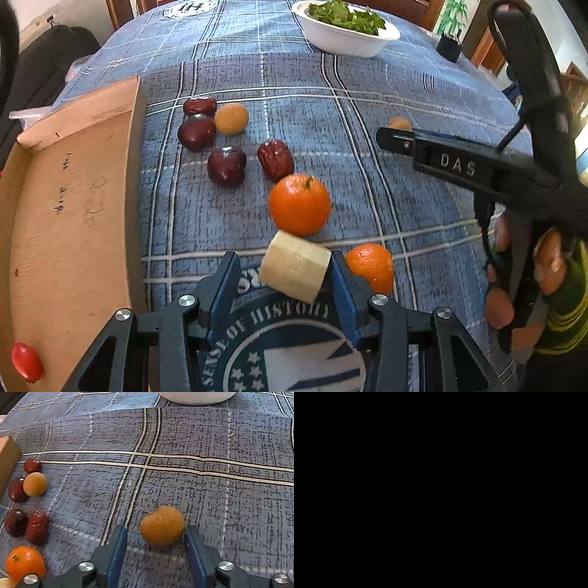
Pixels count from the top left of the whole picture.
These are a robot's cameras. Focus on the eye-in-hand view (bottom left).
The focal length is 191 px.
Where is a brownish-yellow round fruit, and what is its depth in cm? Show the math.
Pixel: (163, 526)
Edge pixels: (144, 540), (182, 513)
Size in the image = √((182 - 144)² + (540 - 513)²) = 47 px
Physical size ≈ 2.9 cm
Depth = focal length × physical size / size in the image = 191 × 2.9 / 47 = 11.8 cm
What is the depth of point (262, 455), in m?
0.148
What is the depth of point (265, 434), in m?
0.158
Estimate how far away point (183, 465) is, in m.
0.158
